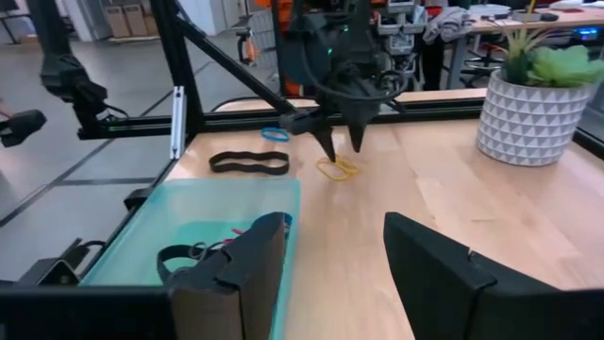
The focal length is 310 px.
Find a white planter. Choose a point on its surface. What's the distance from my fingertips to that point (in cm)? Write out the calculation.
Where the fingertips would meet: pixel (333, 224), depth ~ 10.9 cm
White planter: pixel (531, 114), depth ~ 43.8 cm
Forward = object depth - fingertip depth = 43.8 - 10.9 = 32.9 cm
Right of the fingertips ~ 31.9 cm
Down from the fingertips ~ -10.1 cm
Total distance = sqrt(forward**2 + right**2 + down**2) = sqrt(32.9**2 + 31.9**2 + (-10.1)**2) = 46.9 cm
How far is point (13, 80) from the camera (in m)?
4.45
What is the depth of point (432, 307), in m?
0.07
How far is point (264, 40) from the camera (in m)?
2.46
